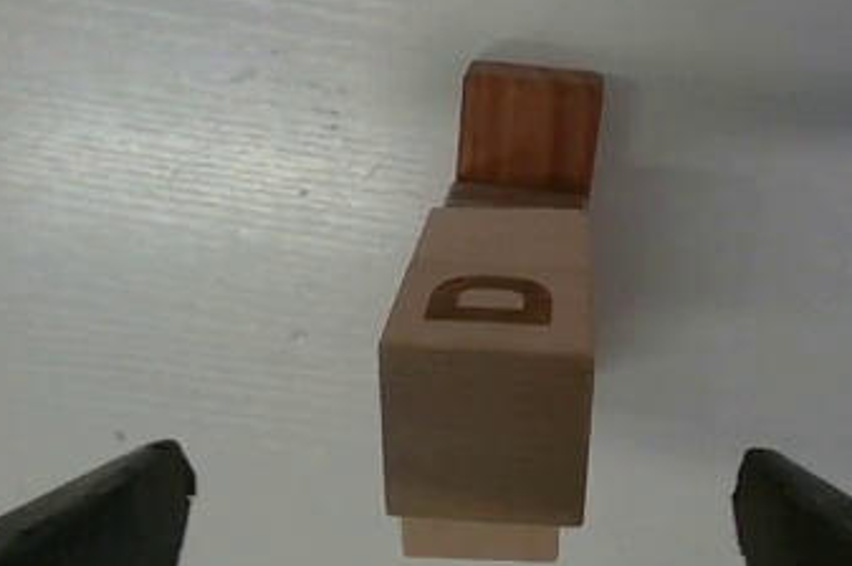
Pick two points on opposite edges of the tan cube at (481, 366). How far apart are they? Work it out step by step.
Actual size ≈ 2.9 cm
Edges: (380, 366), (592, 366)
Size in the image = 592 - 380 = 212 px
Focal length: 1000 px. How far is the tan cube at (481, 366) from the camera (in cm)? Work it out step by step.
Depth = focal length × actual size / size in the image = 1000 × 2.9 / 212 = 13.7 cm
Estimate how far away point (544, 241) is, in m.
0.173
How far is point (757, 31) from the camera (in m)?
0.211
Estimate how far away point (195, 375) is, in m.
0.264
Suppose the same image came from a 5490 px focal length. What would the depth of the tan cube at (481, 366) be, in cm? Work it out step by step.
Depth = focal length × actual size / size in the image = 5490 × 2.9 / 212 = 75.1 cm
